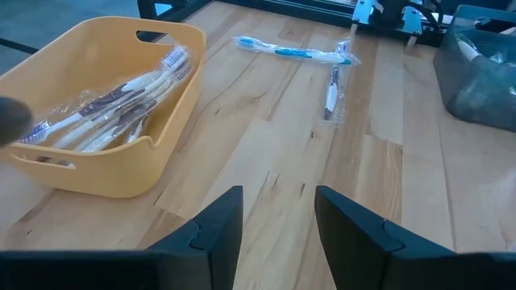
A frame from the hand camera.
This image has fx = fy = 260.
### is the toothbrush near (246, 43) left of the jaws
(yes/no)
Yes.

### Find the gripper-frame vertical offset from the pointing axis to the toothbrush near (246, 43). (in cm) A rough figure will do. Number only. Positive means up.
7

### Need depth of the toothbrush near (246, 43) from the camera. (in cm) A rough figure will do. Number only.
44

